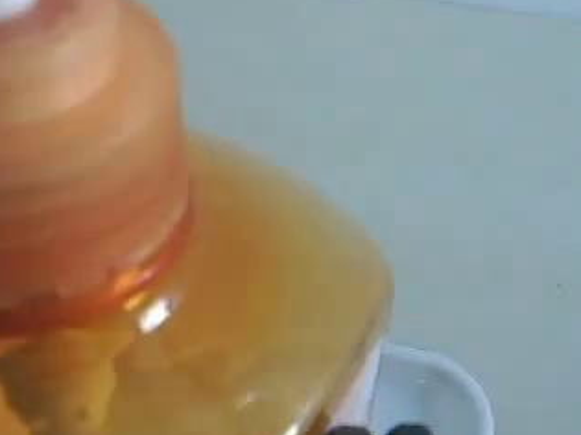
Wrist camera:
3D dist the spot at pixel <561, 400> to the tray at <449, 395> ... 2 inches
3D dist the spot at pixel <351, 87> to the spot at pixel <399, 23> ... 3 inches
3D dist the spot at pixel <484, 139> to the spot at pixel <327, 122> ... 3 inches
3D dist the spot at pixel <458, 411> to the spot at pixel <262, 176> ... 6 inches
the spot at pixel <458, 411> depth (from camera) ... 13 inches
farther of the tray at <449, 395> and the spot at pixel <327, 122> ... the spot at pixel <327, 122>
